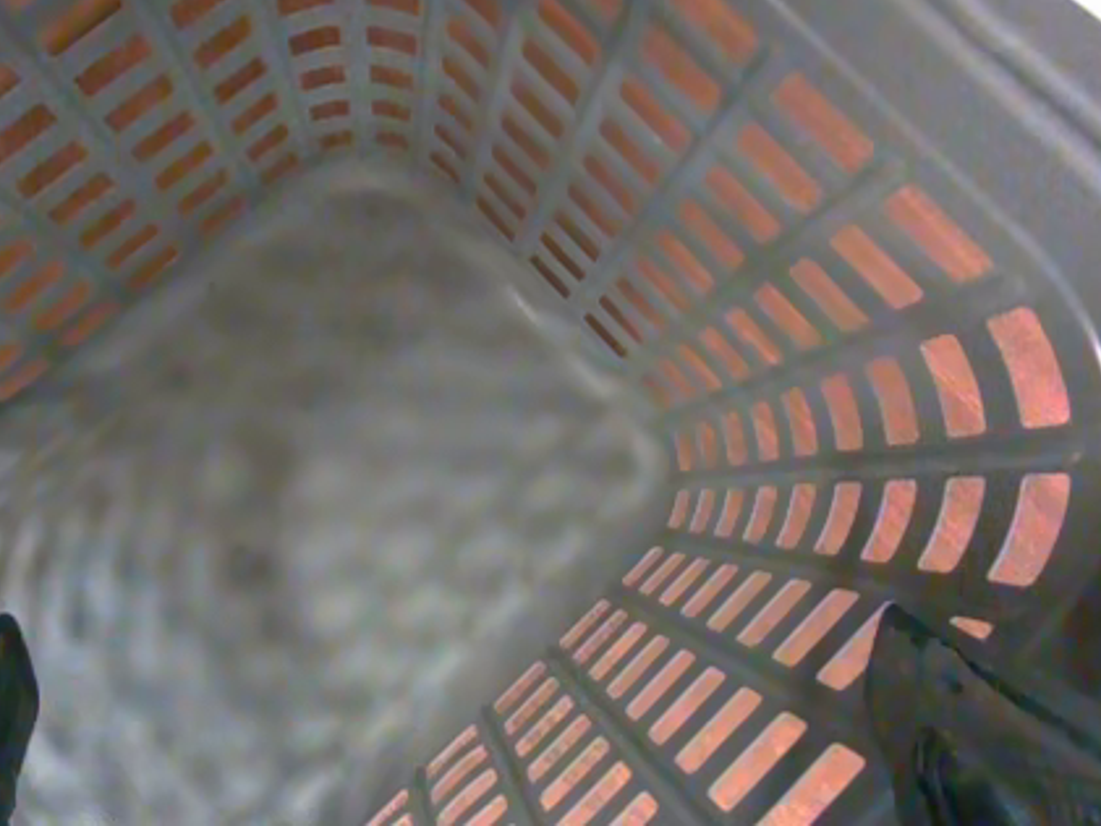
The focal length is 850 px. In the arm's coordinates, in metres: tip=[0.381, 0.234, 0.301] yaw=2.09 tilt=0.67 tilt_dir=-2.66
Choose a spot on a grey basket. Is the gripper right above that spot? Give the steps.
Grey basket: at (877, 325)
Going straight down, the gripper lands at: (434, 571)
Error right in the picture: about 0.112 m
Error up in the picture: about 0.069 m
Picture right, in the arm's axes = (cos(yaw), sin(yaw)) = (cos(2.09), sin(2.09)) = (-0.496, 0.868)
Picture up, in the arm's axes = (-sin(yaw), cos(yaw)) = (-0.868, -0.496)
Move = error right * picture right + error up * picture up = 0.112 * (-0.496, 0.868) + 0.069 * (-0.868, -0.496) = (-0.115, 0.063) m
Goal = tip + move = (0.381, 0.234) + (-0.115, 0.063) = (0.266, 0.297) m
Length of the move = sqrt((-0.115)^2 + 0.063^2) = 0.131 m
Lined up (within 0.02 m)? 0.131 >= 0.02, so no
